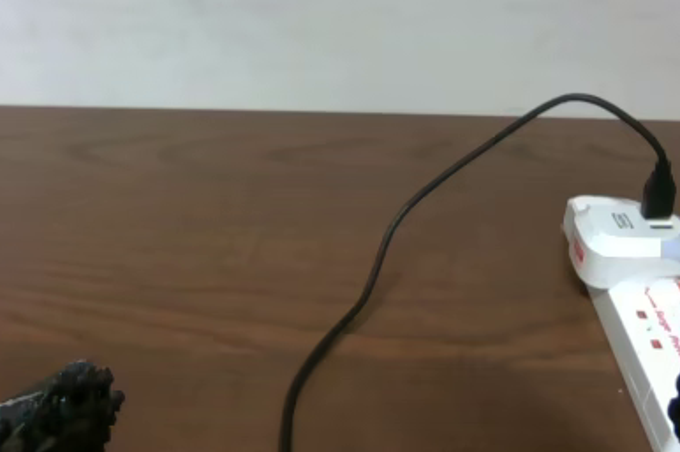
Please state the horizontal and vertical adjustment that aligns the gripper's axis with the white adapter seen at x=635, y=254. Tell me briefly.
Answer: Go 14.6 cm right and 9.3 cm down.
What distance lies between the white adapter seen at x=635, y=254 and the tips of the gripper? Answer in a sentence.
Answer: The separation between the fingertips and the white adapter seen at x=635, y=254 measures 27.3 cm.
